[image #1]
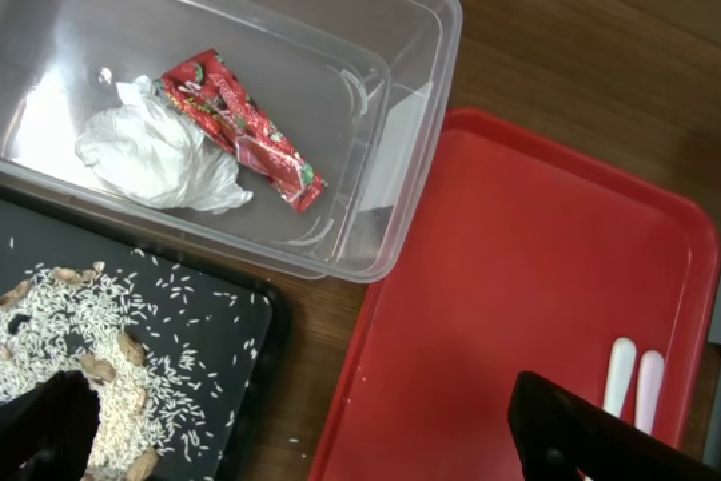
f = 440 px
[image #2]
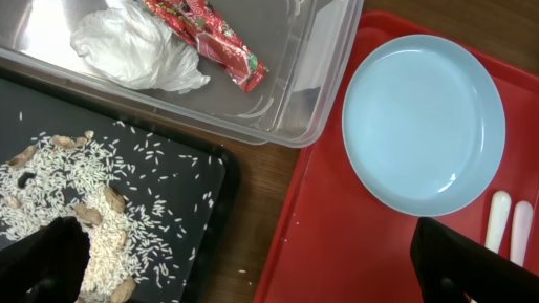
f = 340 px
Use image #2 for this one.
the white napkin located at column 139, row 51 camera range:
279 millimeters
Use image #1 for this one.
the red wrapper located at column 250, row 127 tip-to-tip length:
135 millimeters
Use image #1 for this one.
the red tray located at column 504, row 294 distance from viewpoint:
358 millimeters
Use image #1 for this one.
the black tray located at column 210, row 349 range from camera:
316 millimeters
